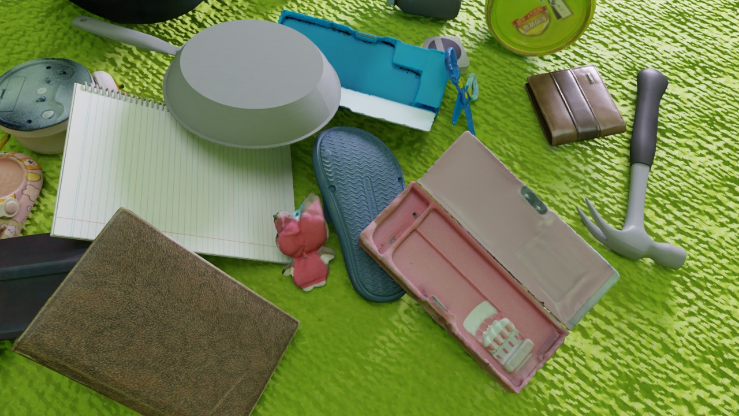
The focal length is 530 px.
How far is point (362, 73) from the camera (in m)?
0.66
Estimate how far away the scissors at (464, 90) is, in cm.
70.1
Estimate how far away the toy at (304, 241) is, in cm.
58.8
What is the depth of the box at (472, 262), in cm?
56.8
